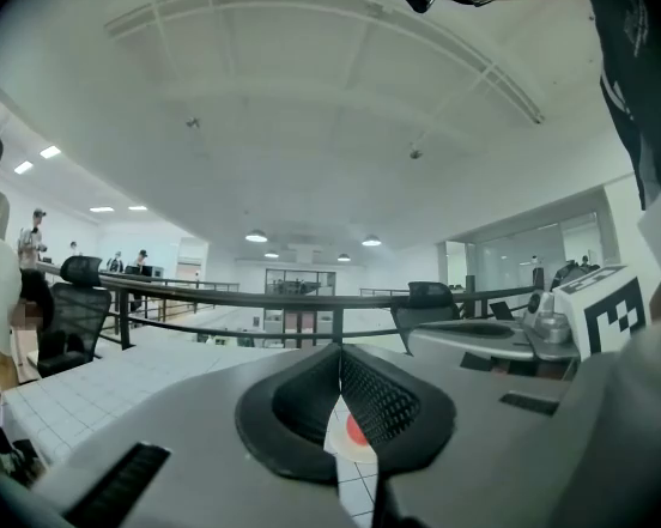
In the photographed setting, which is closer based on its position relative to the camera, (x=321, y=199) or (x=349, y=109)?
(x=349, y=109)

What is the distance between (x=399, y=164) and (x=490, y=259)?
3881mm

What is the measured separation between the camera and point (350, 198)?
4396mm

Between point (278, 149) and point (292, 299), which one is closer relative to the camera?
point (292, 299)

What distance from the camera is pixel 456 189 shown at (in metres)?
3.237

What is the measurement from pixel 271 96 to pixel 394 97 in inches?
69.77

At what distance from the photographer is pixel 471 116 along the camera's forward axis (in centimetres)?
188.9

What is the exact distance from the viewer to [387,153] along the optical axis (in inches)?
116.64

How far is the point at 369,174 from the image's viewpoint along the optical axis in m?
3.542

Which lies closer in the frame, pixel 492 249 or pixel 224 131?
pixel 224 131

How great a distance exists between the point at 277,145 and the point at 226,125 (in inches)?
37.41

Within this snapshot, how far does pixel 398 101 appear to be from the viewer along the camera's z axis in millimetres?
1945

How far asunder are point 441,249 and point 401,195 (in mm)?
1758

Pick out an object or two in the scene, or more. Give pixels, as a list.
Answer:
- apple (358, 432)

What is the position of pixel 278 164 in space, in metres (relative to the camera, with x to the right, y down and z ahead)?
(-1.090, -2.038, 3.353)

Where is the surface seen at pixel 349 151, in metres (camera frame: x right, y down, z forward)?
(0.334, -2.100, 3.000)

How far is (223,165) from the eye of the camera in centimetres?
322.5

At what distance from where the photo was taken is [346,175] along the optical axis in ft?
11.882
